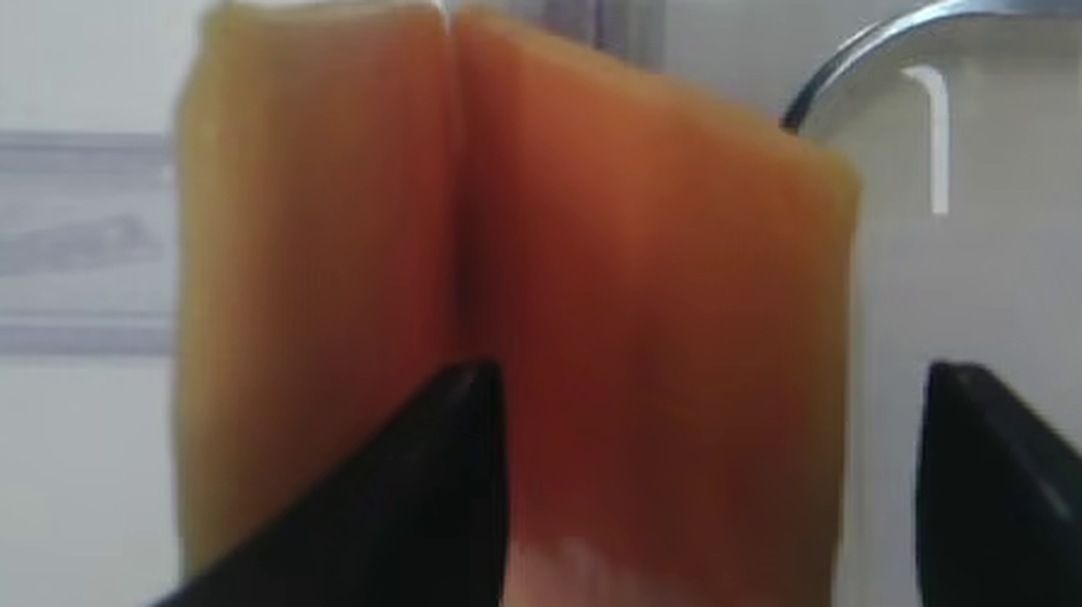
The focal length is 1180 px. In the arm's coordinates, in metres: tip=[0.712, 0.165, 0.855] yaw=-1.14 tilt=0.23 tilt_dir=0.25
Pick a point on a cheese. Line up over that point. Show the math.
Cheese: at (656, 381)
Spot straight below the gripper: (714, 408)
Error right in the picture ≈ -0.006 m
Error up in the picture ≈ 0.004 m
Picture right, in the arm's axes = (cos(yaw), sin(yaw)) = (cos(-1.14), sin(-1.14)) = (0.418, -0.909)
Picture up, in the arm's axes = (-sin(yaw), cos(yaw)) = (0.909, 0.418)
Move = error right · picture right + error up · picture up = -0.006 · (0.418, -0.909) + 0.004 · (0.909, 0.418) = (0.001, 0.007) m
Target = tip + move = (0.712, 0.165) + (0.001, 0.007) = (0.713, 0.172) m
Distance to move = √(0.001² + 0.007²) = 0.007 m
Lined up to begin with (within 0.02 m)? 0.007 < 0.02, so yes
